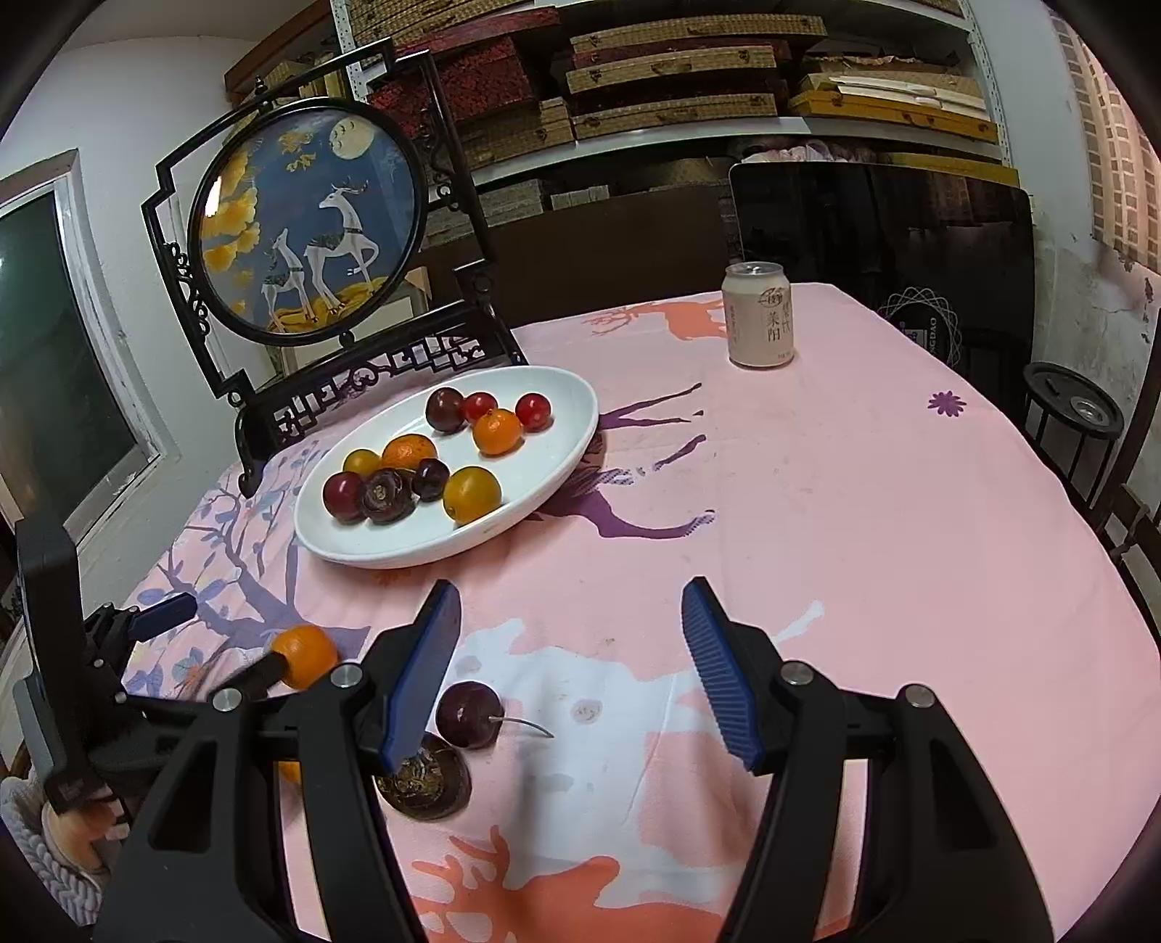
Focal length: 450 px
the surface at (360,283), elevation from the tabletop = 15.7 centimeters
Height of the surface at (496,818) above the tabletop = 0.0 centimeters
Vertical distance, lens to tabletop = 17.9 centimeters
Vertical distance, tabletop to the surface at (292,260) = 22.1 centimeters
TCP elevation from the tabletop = 7.6 centimeters
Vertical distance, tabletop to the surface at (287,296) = 18.3 centimeters
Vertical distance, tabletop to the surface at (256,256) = 25.0 centimeters
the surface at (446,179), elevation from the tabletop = 23.8 centimeters
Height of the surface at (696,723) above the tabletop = 0.0 centimeters
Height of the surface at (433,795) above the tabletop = 1.5 centimeters
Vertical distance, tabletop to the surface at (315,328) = 13.1 centimeters
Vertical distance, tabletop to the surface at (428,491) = 1.6 centimeters
